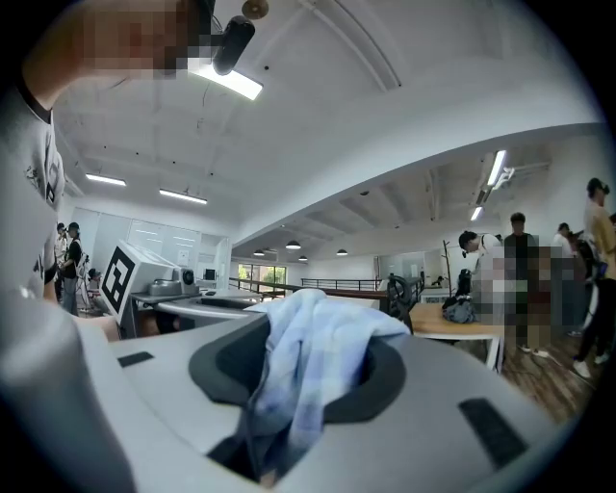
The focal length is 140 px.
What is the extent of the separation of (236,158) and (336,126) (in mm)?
2241

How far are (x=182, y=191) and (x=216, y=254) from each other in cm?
246.7

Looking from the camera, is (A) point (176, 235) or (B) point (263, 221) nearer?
(B) point (263, 221)

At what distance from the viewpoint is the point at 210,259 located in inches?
181.91

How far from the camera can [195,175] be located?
3.229 meters

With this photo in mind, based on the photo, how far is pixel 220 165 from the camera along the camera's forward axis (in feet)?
9.843

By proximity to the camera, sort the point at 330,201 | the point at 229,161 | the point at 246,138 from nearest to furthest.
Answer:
the point at 330,201 < the point at 246,138 < the point at 229,161

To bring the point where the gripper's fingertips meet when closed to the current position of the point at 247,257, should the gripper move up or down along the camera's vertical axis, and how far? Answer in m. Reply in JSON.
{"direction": "down", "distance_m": 0.477}

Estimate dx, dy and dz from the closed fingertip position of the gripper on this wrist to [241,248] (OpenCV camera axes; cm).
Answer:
(-255.8, 8.4, 591.2)

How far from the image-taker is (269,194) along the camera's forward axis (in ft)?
10.216

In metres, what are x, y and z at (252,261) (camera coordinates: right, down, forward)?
(-2.141, 0.702, 6.301)

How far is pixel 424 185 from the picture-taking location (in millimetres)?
3008

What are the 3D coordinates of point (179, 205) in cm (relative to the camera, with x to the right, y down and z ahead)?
(-368.4, -122.5, 359.5)

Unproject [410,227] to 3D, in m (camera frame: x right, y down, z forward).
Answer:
(4.472, -0.734, 5.074)

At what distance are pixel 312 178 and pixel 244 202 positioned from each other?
10.062ft

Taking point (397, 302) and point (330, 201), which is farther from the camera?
point (330, 201)

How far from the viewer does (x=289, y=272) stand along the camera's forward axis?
22.553ft

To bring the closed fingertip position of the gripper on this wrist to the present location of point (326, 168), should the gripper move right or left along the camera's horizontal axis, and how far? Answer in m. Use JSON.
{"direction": "right", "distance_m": 0.375}

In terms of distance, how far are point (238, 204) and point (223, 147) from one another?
91.86 inches

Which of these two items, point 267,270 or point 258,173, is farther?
point 267,270

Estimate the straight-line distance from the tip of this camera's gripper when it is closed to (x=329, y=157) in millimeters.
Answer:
2242

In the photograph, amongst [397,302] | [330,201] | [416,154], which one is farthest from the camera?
[330,201]

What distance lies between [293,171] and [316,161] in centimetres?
59.1

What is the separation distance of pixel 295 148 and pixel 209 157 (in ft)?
6.506

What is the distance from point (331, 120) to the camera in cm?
191.3

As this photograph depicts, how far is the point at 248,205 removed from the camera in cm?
406.8

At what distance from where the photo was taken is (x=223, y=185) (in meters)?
3.756
